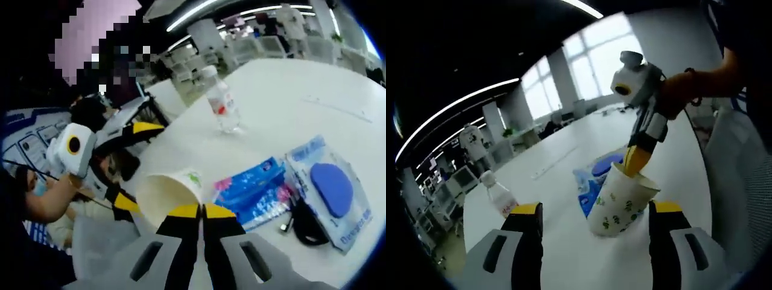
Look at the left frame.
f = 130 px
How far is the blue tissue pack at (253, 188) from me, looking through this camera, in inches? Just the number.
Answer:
7.5
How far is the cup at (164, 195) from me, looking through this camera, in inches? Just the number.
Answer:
4.8
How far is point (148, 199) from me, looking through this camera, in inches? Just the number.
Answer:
4.9
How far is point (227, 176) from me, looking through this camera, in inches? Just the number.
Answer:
10.0
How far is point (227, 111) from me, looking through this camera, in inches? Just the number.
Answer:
10.9
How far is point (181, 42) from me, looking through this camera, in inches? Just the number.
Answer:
149.1
